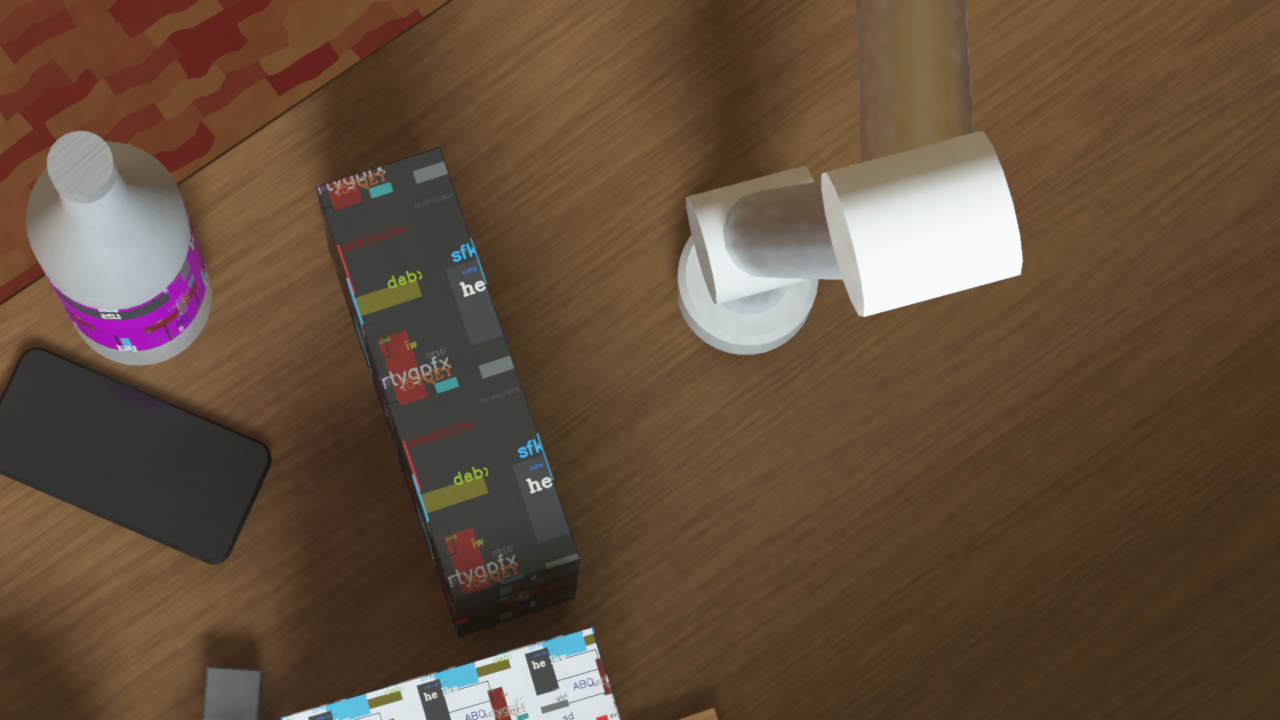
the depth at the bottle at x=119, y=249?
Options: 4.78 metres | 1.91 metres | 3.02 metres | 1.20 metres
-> 1.91 metres
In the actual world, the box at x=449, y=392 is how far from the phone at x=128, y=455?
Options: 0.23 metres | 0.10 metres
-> 0.23 metres
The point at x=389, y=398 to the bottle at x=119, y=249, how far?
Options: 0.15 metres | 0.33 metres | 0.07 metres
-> 0.15 metres
